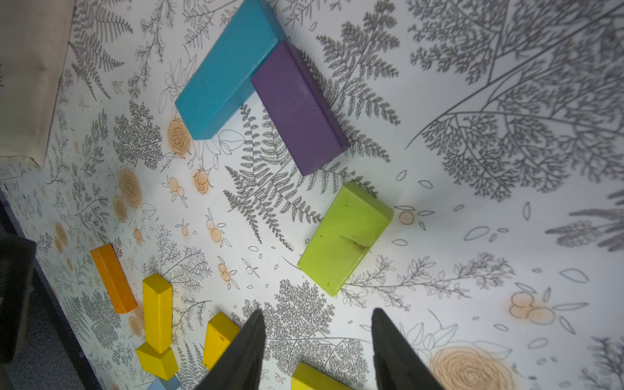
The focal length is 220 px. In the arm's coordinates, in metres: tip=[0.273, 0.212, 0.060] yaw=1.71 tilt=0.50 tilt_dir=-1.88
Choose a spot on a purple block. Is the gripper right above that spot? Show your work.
Purple block: pixel (296, 108)
Spot straight below the gripper: (344, 274)
Error right in the image ≈ -0.028 m
Error up in the image ≈ 0.087 m
Image right, in the arm's axes = (cos(yaw), sin(yaw)) = (cos(1.71), sin(1.71)) = (-0.139, 0.990)
Image up, in the arm's axes = (-sin(yaw), cos(yaw)) = (-0.990, -0.139)
Move = error right × image right + error up × image up = -0.028 × (-0.139, 0.990) + 0.087 × (-0.990, -0.139) = (-0.082, -0.040) m
Target = tip + move = (0.273, 0.212) + (-0.082, -0.040) = (0.191, 0.172) m
Distance to move = √((-0.082)² + (-0.040)²) = 0.091 m
Lined up (within 0.02 m)? 0.091 ≥ 0.02, so no
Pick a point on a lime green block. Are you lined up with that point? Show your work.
Lime green block: pixel (344, 236)
Spot straight below the gripper: (344, 274)
Error right in the image ≈ 0.000 m
Error up in the image ≈ 0.022 m
Image right, in the arm's axes = (cos(yaw), sin(yaw)) = (cos(1.71), sin(1.71)) = (-0.139, 0.990)
Image up, in the arm's axes = (-sin(yaw), cos(yaw)) = (-0.990, -0.139)
Move = error right × image right + error up × image up = 0.000 × (-0.139, 0.990) + 0.022 × (-0.990, -0.139) = (-0.022, -0.003) m
Target = tip + move = (0.273, 0.212) + (-0.022, -0.003) = (0.251, 0.209) m
Distance to move = √((-0.022)² + (-0.003)²) = 0.022 m
Lined up (within 0.02 m)? 0.022 ≥ 0.02, so no
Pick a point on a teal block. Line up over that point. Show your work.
Teal block: pixel (229, 74)
Spot straight below the gripper: (344, 274)
Error right in the image ≈ -0.074 m
Error up in the image ≈ 0.106 m
Image right, in the arm's axes = (cos(yaw), sin(yaw)) = (cos(1.71), sin(1.71)) = (-0.139, 0.990)
Image up, in the arm's axes = (-sin(yaw), cos(yaw)) = (-0.990, -0.139)
Move = error right × image right + error up × image up = -0.074 × (-0.139, 0.990) + 0.106 × (-0.990, -0.139) = (-0.095, -0.088) m
Target = tip + move = (0.273, 0.212) + (-0.095, -0.088) = (0.178, 0.124) m
Distance to move = √((-0.095)² + (-0.088)²) = 0.129 m
Lined up already (within 0.02 m)? 0.129 ≥ 0.02, so no
